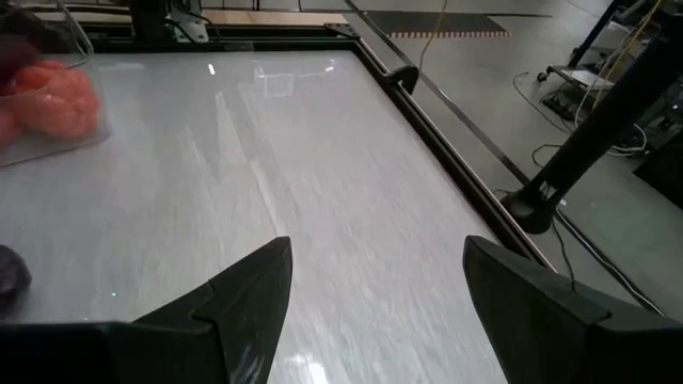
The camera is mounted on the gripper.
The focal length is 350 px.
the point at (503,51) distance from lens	318 centimeters
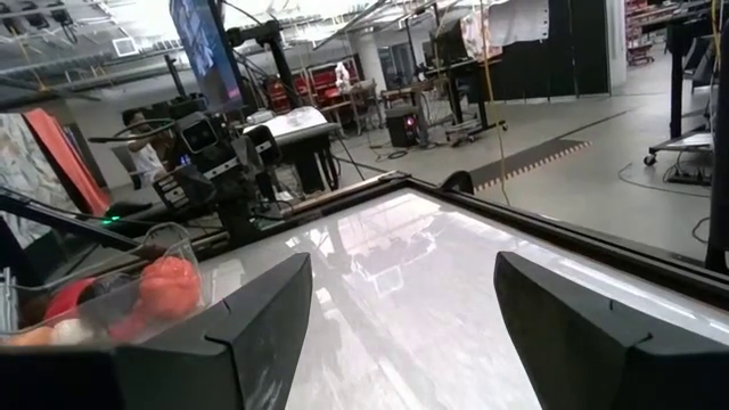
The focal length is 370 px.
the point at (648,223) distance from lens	203 centimeters
